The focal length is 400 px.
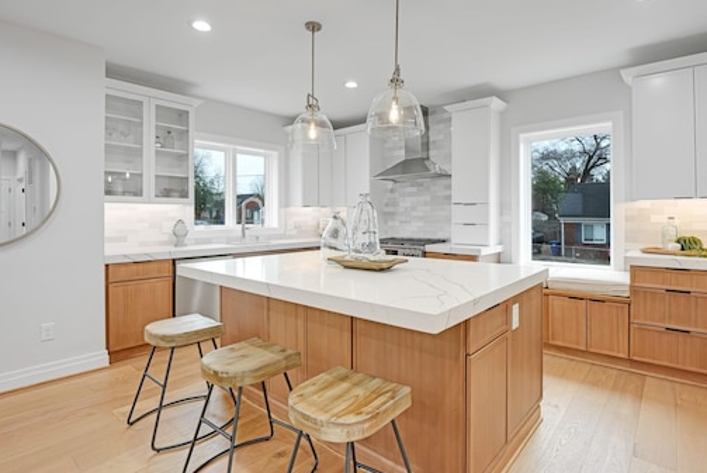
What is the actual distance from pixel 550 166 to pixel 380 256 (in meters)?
2.74

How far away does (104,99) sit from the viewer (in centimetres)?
338

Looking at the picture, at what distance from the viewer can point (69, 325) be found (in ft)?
10.5

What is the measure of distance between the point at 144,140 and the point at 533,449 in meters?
3.97

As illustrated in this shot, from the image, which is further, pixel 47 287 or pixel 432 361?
pixel 47 287

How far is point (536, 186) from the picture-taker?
167 inches

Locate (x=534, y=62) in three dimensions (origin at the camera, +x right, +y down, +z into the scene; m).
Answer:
(1.60, -1.53, 3.39)

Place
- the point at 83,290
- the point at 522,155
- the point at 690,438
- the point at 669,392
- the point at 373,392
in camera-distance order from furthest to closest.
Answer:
the point at 522,155 > the point at 83,290 > the point at 669,392 > the point at 690,438 > the point at 373,392

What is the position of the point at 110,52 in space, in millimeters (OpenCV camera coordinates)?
(-2010, -1526, 3346)

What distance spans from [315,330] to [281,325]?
0.28m

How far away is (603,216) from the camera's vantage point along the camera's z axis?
378cm

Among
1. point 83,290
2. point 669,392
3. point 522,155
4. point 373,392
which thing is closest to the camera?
point 373,392

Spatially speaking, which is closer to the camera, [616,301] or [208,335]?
[208,335]

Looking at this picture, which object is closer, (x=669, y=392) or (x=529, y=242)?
(x=669, y=392)

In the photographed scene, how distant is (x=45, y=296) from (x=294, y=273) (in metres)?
2.18

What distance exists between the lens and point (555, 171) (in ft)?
13.4

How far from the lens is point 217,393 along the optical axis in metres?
2.86

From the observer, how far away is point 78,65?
312 cm

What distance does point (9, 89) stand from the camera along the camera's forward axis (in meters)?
2.84

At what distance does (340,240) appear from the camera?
2478 millimetres

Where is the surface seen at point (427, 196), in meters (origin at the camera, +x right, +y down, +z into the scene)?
(0.95, -0.51, 5.05)

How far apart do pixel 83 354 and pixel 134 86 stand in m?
2.33

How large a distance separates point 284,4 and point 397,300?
2.11 m
